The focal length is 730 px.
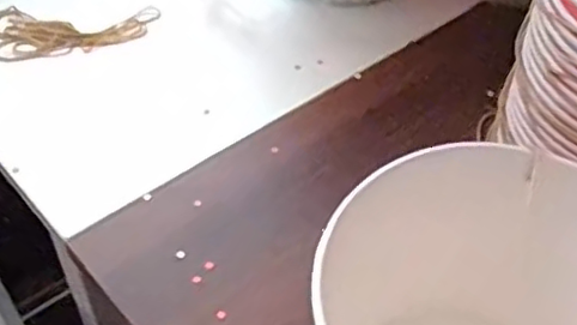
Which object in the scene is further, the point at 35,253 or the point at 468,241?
the point at 35,253

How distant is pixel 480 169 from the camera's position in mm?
353

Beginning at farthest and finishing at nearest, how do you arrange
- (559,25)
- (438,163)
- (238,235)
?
(238,235) > (559,25) > (438,163)

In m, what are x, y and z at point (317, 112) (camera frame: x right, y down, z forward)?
(0.023, -0.039, 0.565)

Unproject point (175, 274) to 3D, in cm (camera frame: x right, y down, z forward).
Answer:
(-7.0, 6.9, 45.9)

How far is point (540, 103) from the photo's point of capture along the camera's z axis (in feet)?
1.452

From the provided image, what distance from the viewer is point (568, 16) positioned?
406mm

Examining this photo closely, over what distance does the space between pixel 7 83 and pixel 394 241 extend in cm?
36.9

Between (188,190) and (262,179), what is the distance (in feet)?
0.171

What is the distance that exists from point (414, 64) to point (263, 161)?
16.1 centimetres

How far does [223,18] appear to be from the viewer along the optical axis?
643mm

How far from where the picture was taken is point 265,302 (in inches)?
17.51

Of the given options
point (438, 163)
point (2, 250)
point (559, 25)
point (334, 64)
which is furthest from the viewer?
point (2, 250)

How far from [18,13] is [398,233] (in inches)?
16.61

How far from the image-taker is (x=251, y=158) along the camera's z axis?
53.5 centimetres

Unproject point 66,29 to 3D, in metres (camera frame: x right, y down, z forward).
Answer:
(-0.185, -0.111, 0.622)

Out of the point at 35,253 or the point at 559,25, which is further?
the point at 35,253

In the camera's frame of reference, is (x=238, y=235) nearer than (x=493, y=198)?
No

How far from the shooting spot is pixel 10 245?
3.862 ft

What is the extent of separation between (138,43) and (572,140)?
1.229 ft

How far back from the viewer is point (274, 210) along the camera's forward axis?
495 mm

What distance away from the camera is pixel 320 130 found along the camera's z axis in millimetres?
550

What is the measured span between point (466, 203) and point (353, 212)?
57 mm
